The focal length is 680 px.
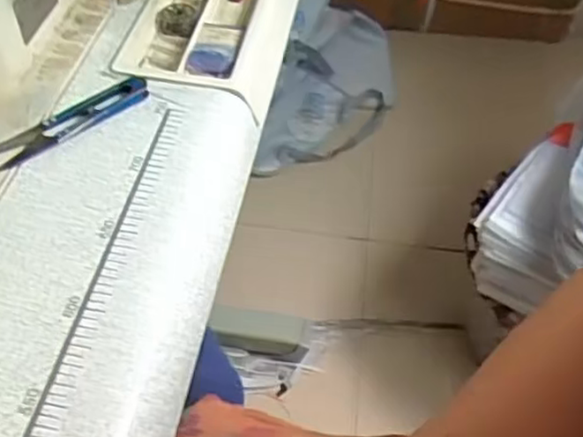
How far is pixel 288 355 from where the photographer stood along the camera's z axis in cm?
112.3

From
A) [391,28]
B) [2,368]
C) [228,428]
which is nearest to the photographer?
[2,368]

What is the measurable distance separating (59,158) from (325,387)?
2.732 feet

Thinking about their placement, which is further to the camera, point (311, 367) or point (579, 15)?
point (579, 15)

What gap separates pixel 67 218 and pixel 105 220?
0.066 ft

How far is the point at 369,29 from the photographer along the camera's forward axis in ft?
6.015

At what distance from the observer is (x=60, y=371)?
0.953ft

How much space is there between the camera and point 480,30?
190.6cm

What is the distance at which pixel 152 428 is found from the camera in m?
0.291

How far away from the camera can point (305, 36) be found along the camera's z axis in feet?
5.435

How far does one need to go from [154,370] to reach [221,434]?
0.170m

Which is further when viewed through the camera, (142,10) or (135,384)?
(142,10)

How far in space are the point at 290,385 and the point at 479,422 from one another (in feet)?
2.711

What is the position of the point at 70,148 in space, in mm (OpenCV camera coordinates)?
(-127, -40, 383)

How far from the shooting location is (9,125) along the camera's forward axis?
1.289ft

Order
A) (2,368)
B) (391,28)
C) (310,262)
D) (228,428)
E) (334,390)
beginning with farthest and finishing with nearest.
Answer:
1. (391,28)
2. (310,262)
3. (334,390)
4. (228,428)
5. (2,368)

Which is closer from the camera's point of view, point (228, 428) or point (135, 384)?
point (135, 384)

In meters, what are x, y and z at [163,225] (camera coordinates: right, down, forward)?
(-0.067, 0.004, 0.350)

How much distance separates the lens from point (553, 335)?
1.116 ft

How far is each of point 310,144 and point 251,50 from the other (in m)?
1.055

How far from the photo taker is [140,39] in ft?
1.537

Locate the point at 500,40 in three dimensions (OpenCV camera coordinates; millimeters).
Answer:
(610, -520, 2047)

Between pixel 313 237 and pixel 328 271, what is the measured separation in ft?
0.268
